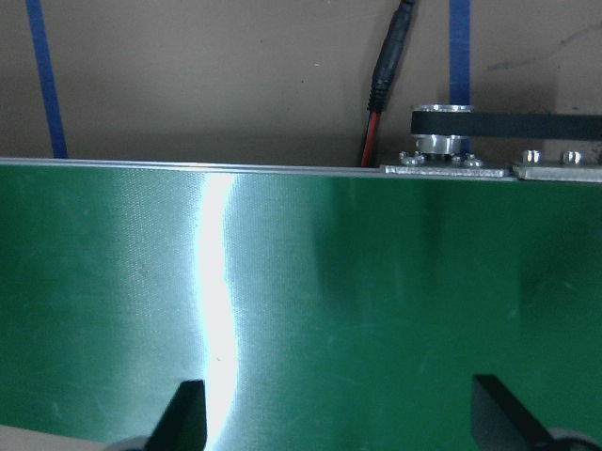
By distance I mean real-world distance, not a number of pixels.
The segment joining the spot at pixel (537,178) and the spot at pixel (573,301) has a length of five centimetres.
The estimated depth of the spot at pixel (537,178) from the camera is sixteen centimetres.
The estimated distance from the spot at pixel (491,34) to the spot at pixel (256,284) is seventeen centimetres.
In camera coordinates, the spot at pixel (339,54) has a depth of twenty-three centimetres.
